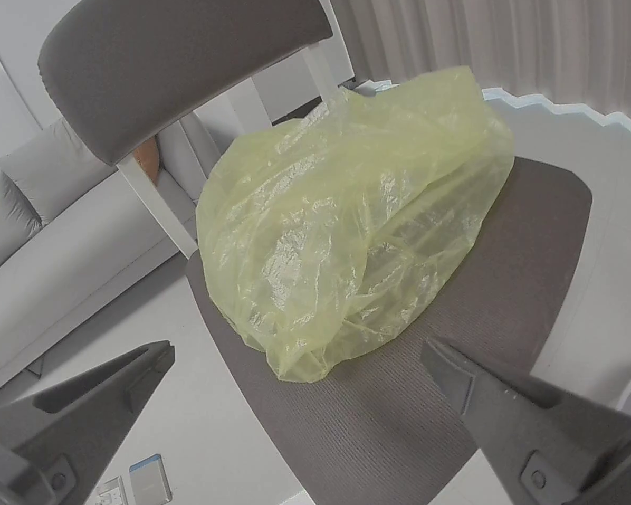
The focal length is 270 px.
How big is the depth gap between the spot at pixel (147, 116) and the spot at pixel (386, 317) in cm? Roughly is fine. Use a full sentence. -> Seen from the camera, the spot at pixel (147, 116) lies further off than the spot at pixel (386, 317) by about 7 centimeters.
camera to the spot at pixel (130, 221) distance pls
(Unit: cm) Roughly is fine. Use a full sentence. -> Seen from the camera, the spot at pixel (130, 221) lies at a depth of 77 centimeters.
The spot at pixel (66, 224) from the spot at pixel (474, 216), distance in cm? Roughly is fine. Use a full sentence. -> The distance separating the spot at pixel (66, 224) and the spot at pixel (474, 216) is roughly 126 centimeters.
If you stretched a string from the spot at pixel (130, 221) straight to the spot at pixel (386, 317), how long would it be in cm? Roughly is fine. Use a full sentence. -> The distance from the spot at pixel (130, 221) to the spot at pixel (386, 317) is 89 centimeters.
I'd like the distance from the camera to the spot at pixel (72, 54). (Unit: cm) Roughly is fine. Use a full sentence. -> The z-distance from the camera to the spot at pixel (72, 54) is 18 centimeters.
Range to the spot at pixel (474, 216) in cm? Roughly is fine. Tell me briefly. -> The spot at pixel (474, 216) sits 21 centimeters from the camera.
